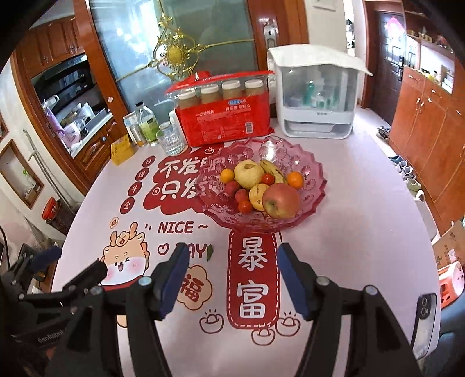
(1) Suppose the robot is aiming for the red apple at x=281, y=199 but is positioned above the small leaf at x=209, y=248 by mistake. To fix this, should it move left or right?
Solution: right
(2) After rotating the picture a whole turn, is the small leaf at x=209, y=248 on the right or left of the red apple at x=281, y=199?
Solution: left
